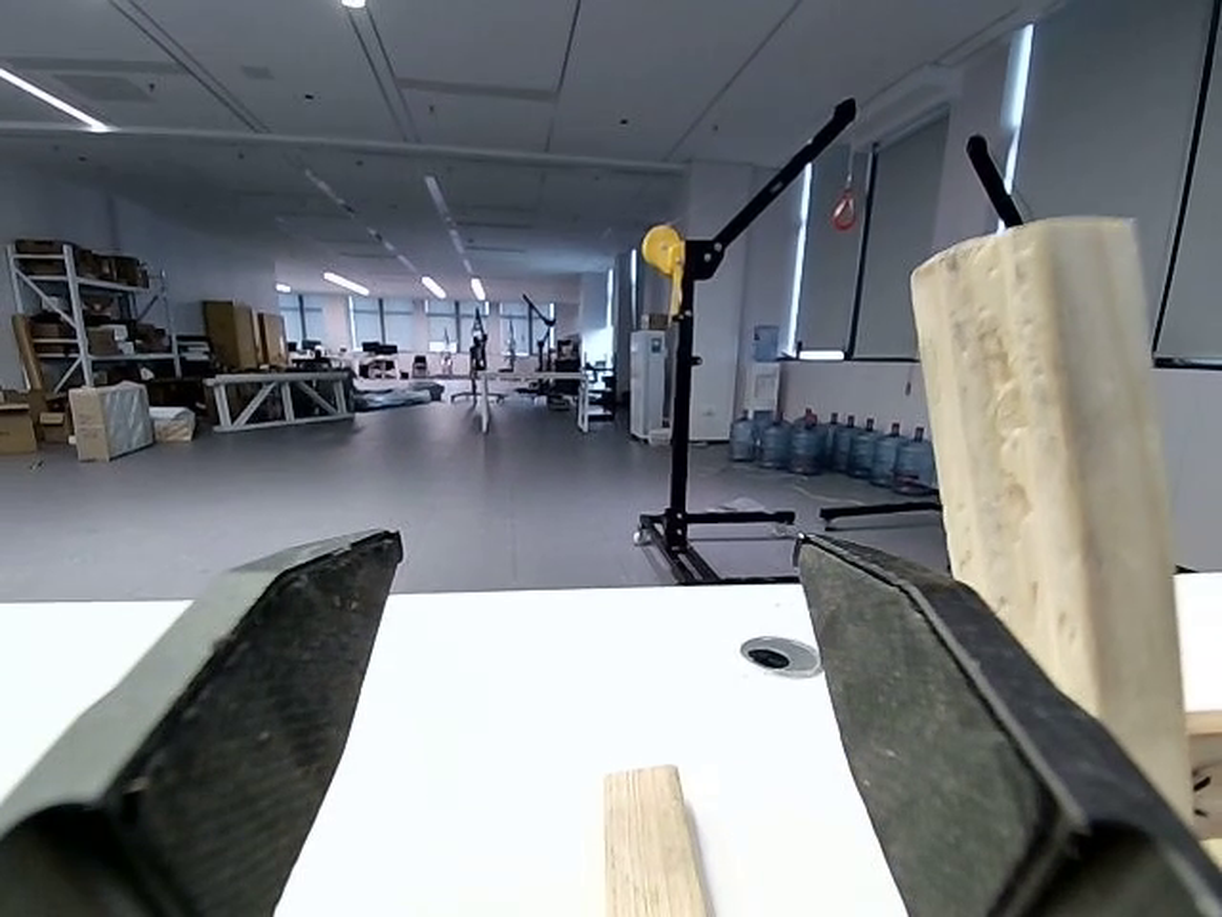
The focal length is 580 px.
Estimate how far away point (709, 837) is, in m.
0.264
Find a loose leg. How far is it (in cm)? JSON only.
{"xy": [653, 843], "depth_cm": 23.1}
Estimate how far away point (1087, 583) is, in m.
0.109
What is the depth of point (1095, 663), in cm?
11.0
